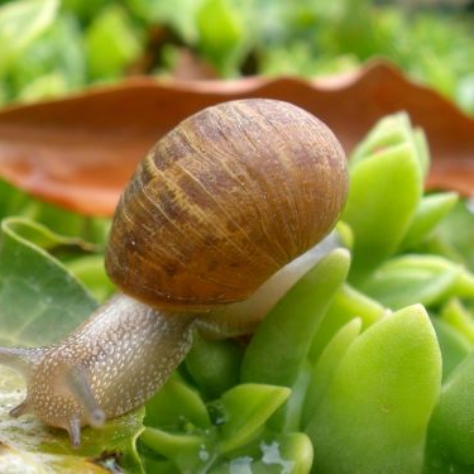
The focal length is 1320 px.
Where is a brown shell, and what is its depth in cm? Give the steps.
Location: (226, 205)
Endpoints: (115, 281), (330, 132)
Span in the image = √((330 − 115)² + (281 − 132)²) = 262 px
Actual span ≈ 2.8 cm
Depth = focal length × actual span ÷ span in the image = 1320 × 2.8 ÷ 262 = 14.1 cm
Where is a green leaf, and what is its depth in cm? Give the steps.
Location: (382, 205)
Endpoints: (359, 281), (398, 144)
Span in the image = √((398 − 359)² + (281 − 144)²) = 142 px
Actual span ≈ 1.7 cm
Depth = focal length × actual span ÷ span in the image = 1320 × 1.7 ÷ 142 = 15.8 cm
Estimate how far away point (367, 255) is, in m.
0.156
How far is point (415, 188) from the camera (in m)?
0.152
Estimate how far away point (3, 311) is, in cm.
15.2
